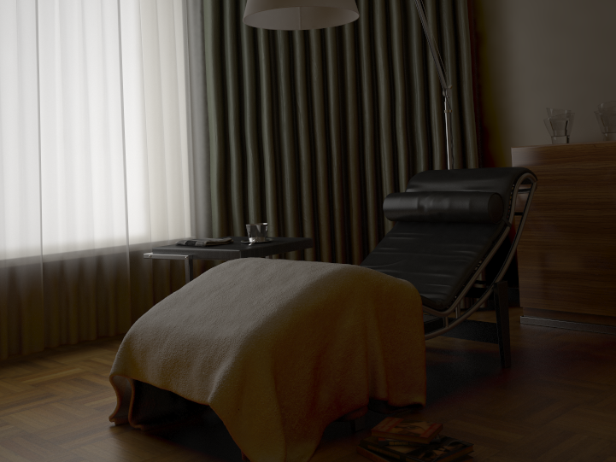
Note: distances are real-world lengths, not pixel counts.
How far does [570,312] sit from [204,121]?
2.21 m

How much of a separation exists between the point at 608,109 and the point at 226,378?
2.38m

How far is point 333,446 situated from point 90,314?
189 centimetres

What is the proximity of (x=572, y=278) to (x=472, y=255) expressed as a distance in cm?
89

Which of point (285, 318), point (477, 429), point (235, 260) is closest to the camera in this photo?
point (285, 318)

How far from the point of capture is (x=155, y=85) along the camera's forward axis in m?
4.05

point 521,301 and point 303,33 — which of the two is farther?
point 303,33

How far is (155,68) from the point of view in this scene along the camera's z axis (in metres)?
4.05

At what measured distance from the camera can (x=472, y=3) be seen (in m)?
4.37

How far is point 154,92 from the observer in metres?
4.06

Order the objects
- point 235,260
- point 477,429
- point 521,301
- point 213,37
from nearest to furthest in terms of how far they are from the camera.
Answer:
point 477,429, point 235,260, point 521,301, point 213,37

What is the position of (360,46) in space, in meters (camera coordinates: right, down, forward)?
(0.30, -1.05, 4.22)

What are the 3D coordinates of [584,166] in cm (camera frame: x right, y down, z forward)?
(131, -31, 354)

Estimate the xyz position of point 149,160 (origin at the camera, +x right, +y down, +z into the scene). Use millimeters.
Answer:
(-852, -379, 4071)

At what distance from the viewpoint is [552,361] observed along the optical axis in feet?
10.3

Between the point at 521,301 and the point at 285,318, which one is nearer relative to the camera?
the point at 285,318

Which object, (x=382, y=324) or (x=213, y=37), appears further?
(x=213, y=37)

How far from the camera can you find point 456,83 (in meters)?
4.21

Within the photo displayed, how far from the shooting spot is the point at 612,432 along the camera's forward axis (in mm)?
2334

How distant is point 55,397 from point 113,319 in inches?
35.5

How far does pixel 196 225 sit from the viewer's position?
13.9 ft

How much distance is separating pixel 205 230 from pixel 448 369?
5.78ft

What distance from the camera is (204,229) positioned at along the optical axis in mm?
4324
